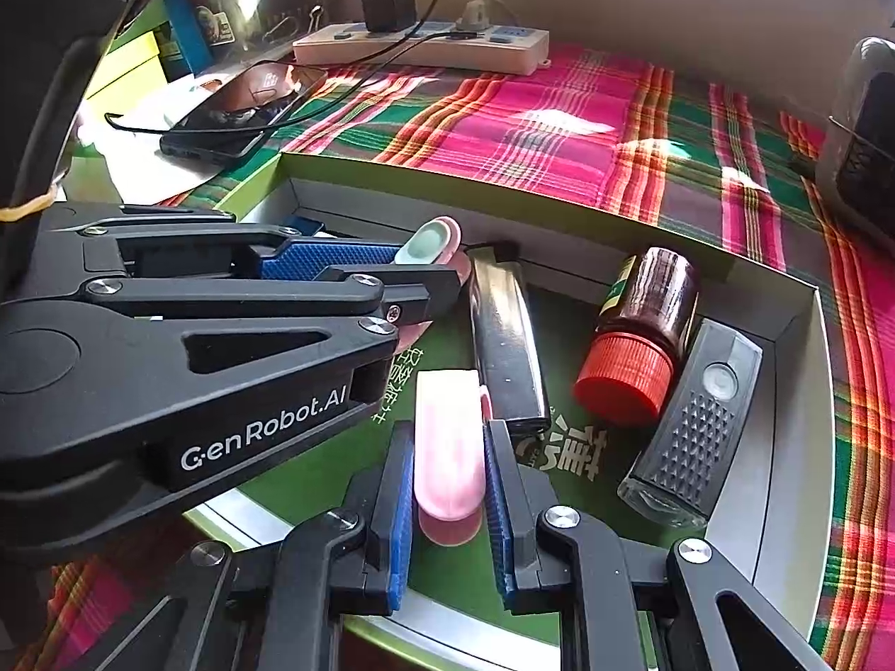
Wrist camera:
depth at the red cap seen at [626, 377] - 11 cm
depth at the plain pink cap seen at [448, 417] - 11 cm
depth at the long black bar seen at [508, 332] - 14 cm
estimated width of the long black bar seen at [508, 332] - 2 cm
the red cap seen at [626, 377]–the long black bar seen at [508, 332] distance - 4 cm
